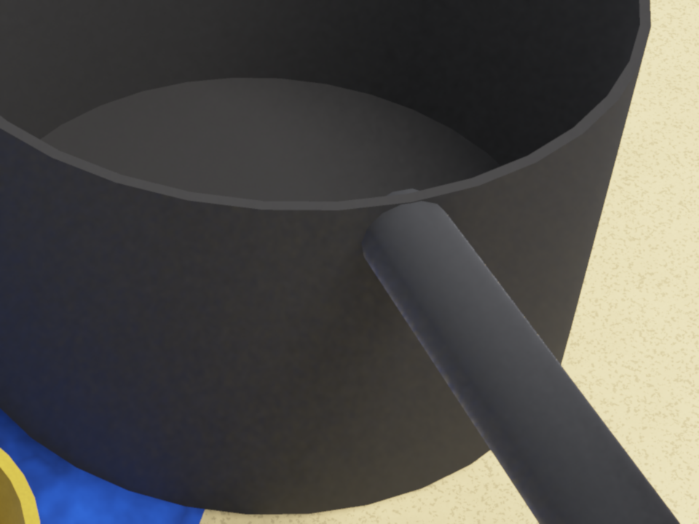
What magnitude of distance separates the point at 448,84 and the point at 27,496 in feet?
0.896

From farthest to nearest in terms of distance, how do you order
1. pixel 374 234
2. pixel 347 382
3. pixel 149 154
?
pixel 149 154 → pixel 347 382 → pixel 374 234

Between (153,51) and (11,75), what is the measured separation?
0.060 m

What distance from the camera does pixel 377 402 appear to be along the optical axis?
1.508 feet

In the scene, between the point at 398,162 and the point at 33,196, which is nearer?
the point at 33,196

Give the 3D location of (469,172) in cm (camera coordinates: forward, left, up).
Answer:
(59.2, -4.0, 3.0)

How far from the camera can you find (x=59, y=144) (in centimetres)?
58.7

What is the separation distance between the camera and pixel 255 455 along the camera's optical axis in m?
0.467

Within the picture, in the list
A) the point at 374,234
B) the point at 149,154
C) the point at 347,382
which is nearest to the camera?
the point at 374,234

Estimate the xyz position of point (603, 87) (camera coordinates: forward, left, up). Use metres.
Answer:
(0.515, -0.074, 0.051)

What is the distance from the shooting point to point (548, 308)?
482 millimetres

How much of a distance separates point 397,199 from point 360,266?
0.069 ft

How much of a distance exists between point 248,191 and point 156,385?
5.34 inches

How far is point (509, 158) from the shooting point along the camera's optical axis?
59.0cm

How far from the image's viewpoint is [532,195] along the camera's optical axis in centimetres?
43.3

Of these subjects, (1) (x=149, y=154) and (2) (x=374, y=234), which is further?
(1) (x=149, y=154)

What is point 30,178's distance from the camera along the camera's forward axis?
42.3cm

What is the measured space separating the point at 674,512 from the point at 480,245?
11.5cm

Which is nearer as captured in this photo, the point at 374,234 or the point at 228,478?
the point at 374,234

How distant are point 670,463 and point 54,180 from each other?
0.203 metres

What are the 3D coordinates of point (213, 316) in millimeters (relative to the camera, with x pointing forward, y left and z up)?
(431, 33, -13)

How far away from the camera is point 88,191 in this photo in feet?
1.359

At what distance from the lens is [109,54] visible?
0.592 metres
